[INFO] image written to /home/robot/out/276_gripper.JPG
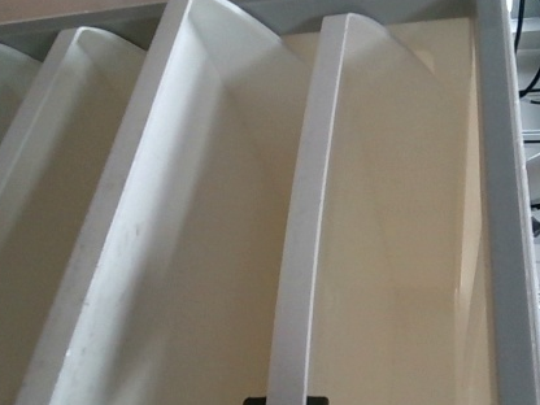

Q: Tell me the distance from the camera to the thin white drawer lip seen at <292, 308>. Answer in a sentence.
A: In this image, the depth of the thin white drawer lip seen at <292, 308> is roughly 15.8 cm.
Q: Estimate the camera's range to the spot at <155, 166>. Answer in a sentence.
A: The spot at <155, 166> is at a depth of 20.5 cm.
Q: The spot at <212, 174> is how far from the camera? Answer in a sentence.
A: The spot at <212, 174> lies at roughly 24.5 cm from the camera.
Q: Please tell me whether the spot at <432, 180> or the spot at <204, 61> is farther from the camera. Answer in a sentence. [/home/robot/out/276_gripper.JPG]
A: When the spot at <432, 180> and the spot at <204, 61> are compared by camera distance, the farther is the spot at <432, 180>.
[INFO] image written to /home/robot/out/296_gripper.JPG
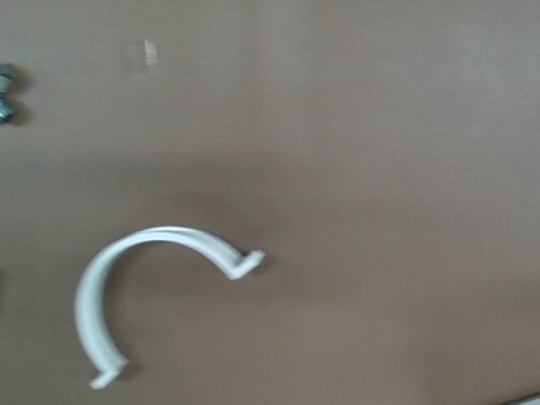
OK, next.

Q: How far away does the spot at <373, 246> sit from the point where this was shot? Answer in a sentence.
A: The range from the camera to the spot at <373, 246> is 43.9 cm.
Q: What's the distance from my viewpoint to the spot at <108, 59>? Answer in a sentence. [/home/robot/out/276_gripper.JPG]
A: The spot at <108, 59> is at a depth of 26.8 cm.
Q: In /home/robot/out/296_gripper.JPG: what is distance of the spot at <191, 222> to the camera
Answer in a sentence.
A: The z-distance from the camera to the spot at <191, 222> is 45.5 cm.
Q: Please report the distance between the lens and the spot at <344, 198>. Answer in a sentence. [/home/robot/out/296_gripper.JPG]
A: Relative to the camera, the spot at <344, 198> sits at a depth of 43.5 cm.
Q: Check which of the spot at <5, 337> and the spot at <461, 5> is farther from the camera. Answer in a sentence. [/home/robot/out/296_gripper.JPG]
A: Between the spot at <5, 337> and the spot at <461, 5>, the more distant from the lens is the spot at <5, 337>.
